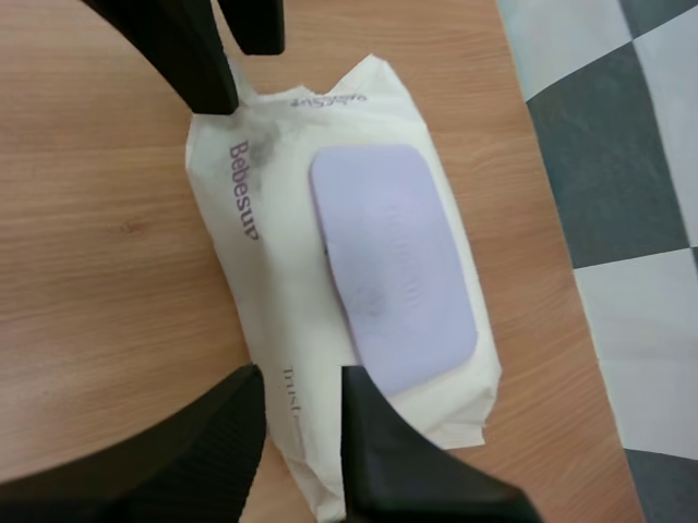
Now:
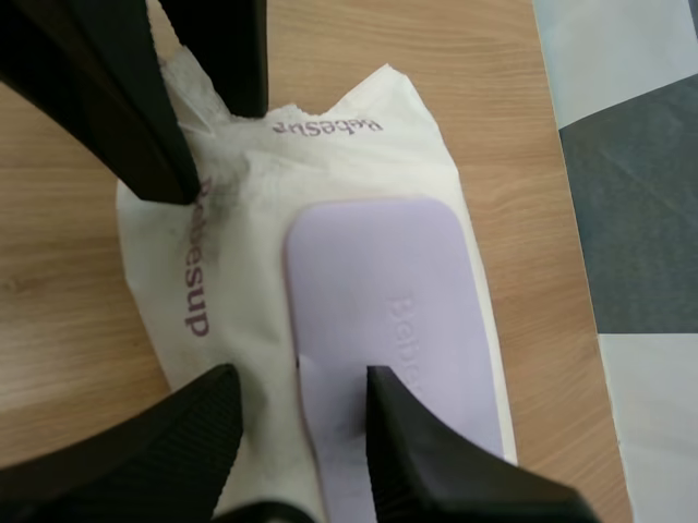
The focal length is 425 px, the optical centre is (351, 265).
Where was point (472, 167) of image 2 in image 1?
[452, 134]
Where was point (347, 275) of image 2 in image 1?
[353, 192]
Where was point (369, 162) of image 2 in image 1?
[363, 122]
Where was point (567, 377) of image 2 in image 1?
[547, 304]
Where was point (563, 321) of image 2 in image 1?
[540, 258]
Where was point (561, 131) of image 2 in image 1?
[528, 102]
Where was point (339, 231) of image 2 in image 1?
[346, 165]
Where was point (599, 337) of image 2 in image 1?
[574, 272]
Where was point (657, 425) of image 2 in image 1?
[626, 338]
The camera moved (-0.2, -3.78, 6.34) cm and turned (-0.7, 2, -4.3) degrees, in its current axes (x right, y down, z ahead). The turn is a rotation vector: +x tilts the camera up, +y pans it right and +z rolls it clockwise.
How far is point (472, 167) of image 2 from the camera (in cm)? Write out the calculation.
Match in image 1: (452, 134)
Lens distortion: small
With the camera's turn undone = (452, 134) rotated by (0.7, -2, 4.3) degrees = (446, 137)
Parallax in y = 137 - 167 = -30 px
Pixels from centre = 137 - 265 = -128 px
Depth = (focal length * move down - pixels from centre * move ahead) / parallax = (425 * (-3.78) - (-128) * 6.34) / (-30) = (-1606.5 - (-811.52)) / (-30) = -794.98 / (-30) = 26.5 cm
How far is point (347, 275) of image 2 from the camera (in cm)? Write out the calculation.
Match in image 1: (353, 192)
Lens distortion: small
With the camera's turn undone = (353, 192) rotated by (0.7, -2, 4.3) degrees = (344, 186)
Parallax in y = 186 - 275 = -89 px
Pixels from centre = 186 - 265 = -79 px
Depth = (focal length * move down - pixels from centre * move ahead) / parallax = (425 * (-3.78) - (-79) * 6.34) / (-89) = (-1606.5 - (-500.86)) / (-89) = -1105.64 / (-89) = 12.4 cm
